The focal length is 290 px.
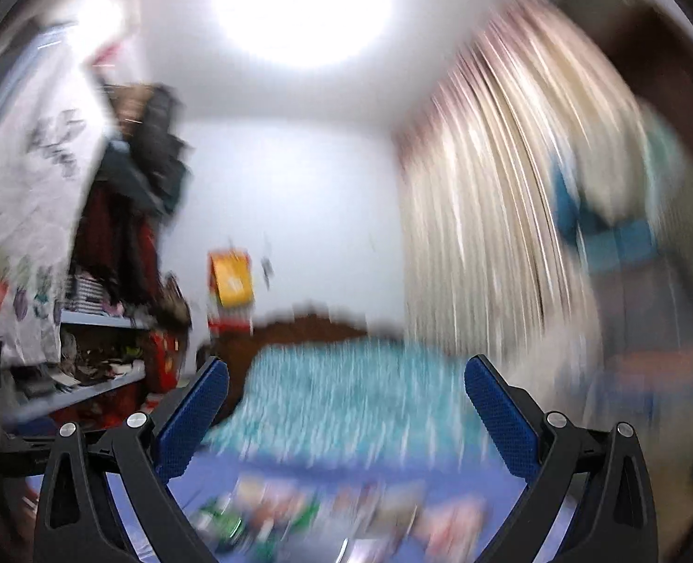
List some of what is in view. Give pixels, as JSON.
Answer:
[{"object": "ceiling lamp", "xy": [302, 17]}]

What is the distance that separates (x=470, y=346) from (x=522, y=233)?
0.831 metres

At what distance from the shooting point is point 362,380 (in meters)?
1.985

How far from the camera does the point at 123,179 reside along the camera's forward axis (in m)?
1.239

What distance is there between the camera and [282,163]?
106.06 inches

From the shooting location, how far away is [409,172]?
9.115 feet

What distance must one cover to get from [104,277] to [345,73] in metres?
2.497

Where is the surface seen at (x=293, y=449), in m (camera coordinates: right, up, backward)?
(-0.167, -0.529, -0.784)

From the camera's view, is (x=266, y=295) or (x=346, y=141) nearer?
(x=266, y=295)

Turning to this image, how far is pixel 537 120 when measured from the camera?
113.0cm

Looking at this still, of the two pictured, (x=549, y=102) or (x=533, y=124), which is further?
(x=533, y=124)

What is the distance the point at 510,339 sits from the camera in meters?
1.447

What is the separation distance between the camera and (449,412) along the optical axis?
98.6 cm

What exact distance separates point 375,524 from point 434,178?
2.474m

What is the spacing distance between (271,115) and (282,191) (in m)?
0.957

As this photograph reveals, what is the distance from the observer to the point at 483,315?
1696 millimetres

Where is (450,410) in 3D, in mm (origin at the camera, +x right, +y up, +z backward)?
(415, -515, -1018)

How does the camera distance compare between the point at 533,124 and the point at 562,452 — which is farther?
the point at 533,124
